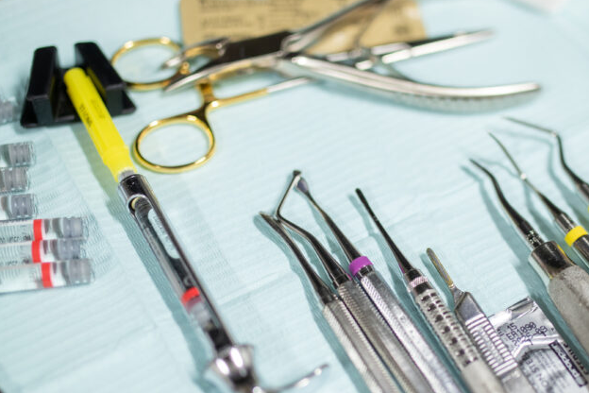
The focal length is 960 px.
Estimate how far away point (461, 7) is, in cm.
43.3
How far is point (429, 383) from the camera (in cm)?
30.6
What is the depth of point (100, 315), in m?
0.327
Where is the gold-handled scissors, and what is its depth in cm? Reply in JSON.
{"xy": [213, 100], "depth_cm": 37.6}
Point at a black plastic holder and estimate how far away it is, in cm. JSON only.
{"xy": [54, 87], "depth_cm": 36.3}
